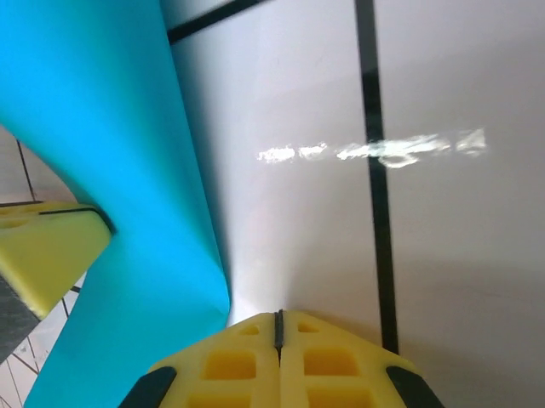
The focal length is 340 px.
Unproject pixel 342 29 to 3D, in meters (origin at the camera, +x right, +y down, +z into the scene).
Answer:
(0.015, -0.037, 0.070)

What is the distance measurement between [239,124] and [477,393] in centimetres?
8.5

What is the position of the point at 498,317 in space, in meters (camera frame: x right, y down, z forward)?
(0.045, 0.022, 0.066)

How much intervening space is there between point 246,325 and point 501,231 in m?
0.058

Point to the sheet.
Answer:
[111, 170]

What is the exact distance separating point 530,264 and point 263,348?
0.053 meters

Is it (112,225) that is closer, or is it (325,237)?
(325,237)

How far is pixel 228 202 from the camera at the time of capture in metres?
0.102

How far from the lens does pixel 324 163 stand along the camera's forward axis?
80 millimetres

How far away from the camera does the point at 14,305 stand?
0.380 ft

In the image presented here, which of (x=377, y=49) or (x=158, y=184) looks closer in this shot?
(x=377, y=49)

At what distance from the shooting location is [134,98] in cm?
9.1

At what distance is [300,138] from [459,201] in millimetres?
38

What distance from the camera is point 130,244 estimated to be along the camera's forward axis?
5.34 inches

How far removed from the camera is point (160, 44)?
0.089m

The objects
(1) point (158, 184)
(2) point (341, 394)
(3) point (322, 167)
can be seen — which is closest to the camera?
(2) point (341, 394)

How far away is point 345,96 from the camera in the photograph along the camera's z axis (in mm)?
73

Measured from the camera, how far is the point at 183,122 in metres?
0.097
